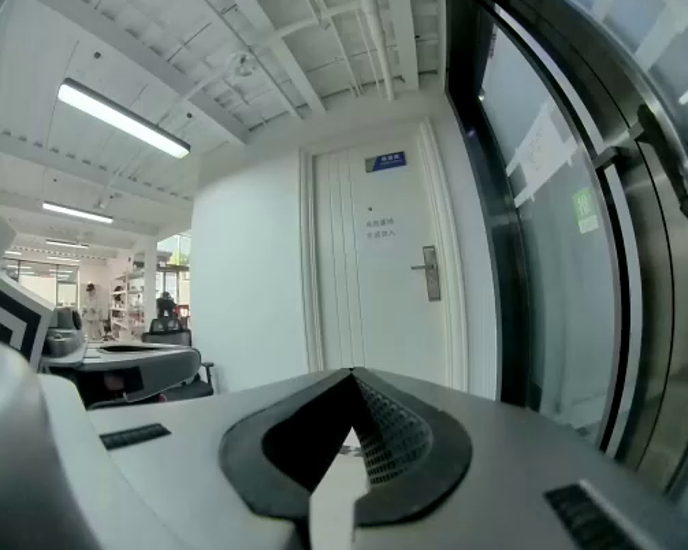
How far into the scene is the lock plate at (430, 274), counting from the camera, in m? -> 1.2 m
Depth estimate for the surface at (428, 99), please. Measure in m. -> 1.2 m
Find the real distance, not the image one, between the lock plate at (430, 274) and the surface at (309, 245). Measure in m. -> 0.8 m
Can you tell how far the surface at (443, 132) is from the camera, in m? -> 1.2 m
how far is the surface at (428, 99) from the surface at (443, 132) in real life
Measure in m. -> 0.4 m
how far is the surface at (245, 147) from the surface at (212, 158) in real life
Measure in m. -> 0.5 m
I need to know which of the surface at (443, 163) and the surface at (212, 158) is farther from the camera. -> The surface at (212, 158)
